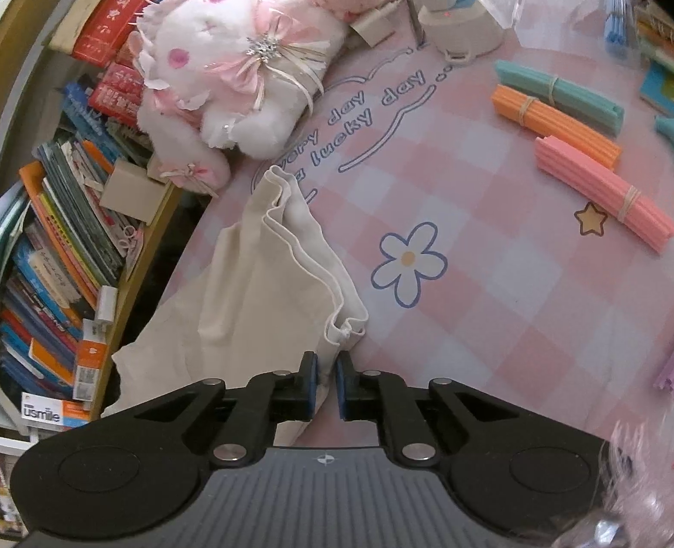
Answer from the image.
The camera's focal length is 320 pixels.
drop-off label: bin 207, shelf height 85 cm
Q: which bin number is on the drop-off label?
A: the label says bin 207.
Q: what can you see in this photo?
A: there's a cream cloth, white and pink plush toys, banded bundles of coloured sticks, lots of books on a shelf, and a pink checked table cover with a flower on it.
Q: How far do you reckon the point at (x=466, y=363) is from the plush toy seen at (x=230, y=76) (cm)?
A: Around 24.8 cm.
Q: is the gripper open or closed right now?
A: it looks closed or nearly so, with its two tips pinching the edge of the cloth.
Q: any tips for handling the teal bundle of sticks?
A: grip it gently around the middle near the band so the sticks stay together.
Q: Distance of the point at (x=337, y=184) from camera < 10 cm? Write 1 for yes and 0 for no.
A: 0
Q: What's the camera's distance to the plush toy seen at (x=230, y=76) (cm)?
A: Around 20.5 cm.
